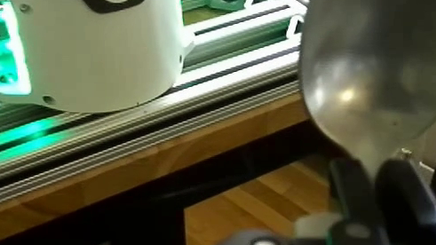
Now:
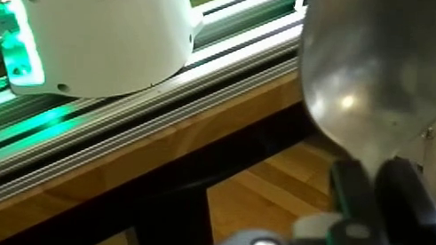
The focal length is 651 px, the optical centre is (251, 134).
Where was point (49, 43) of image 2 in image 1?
[38, 55]
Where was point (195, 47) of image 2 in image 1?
[185, 67]
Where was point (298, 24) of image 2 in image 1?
[290, 51]
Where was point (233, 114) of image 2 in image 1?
[217, 137]
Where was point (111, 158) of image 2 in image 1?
[91, 174]
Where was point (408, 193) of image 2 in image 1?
on the gripper
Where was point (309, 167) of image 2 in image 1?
[287, 179]
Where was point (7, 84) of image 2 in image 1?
out of view
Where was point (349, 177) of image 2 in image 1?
on the gripper
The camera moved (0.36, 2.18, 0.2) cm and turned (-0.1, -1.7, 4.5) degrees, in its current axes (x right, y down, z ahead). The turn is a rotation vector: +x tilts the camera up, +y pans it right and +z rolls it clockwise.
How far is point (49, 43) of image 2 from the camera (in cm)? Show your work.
In image 1: (38, 55)
Lens distortion: small
Corrected for the turn = (38, 55) rotated by (0.1, 1.7, -4.5) degrees = (54, 71)
Disparity in y = 71 - 43 = 28 px
Pixels from centre = 71 - 134 = -63 px
Depth = (focal length * move down - pixels from centre * move ahead) / disparity = (651 * 2.18 - (-63) * 0.2) / 28 = (1419.18 - (-12.6)) / 28 = 1431.78 / 28 = 51.1 cm
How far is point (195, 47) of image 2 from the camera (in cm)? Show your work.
In image 1: (185, 67)
Lens distortion: small
Corrected for the turn = (185, 67) rotated by (0.1, 1.7, -4.5) degrees = (199, 71)
Disparity in y = 71 - 47 = 24 px
Pixels from centre = 71 - 134 = -63 px
Depth = (focal length * move down - pixels from centre * move ahead) / disparity = (651 * 2.18 - (-63) * 0.2) / 24 = (1419.18 - (-12.6)) / 24 = 1431.78 / 24 = 59.7 cm
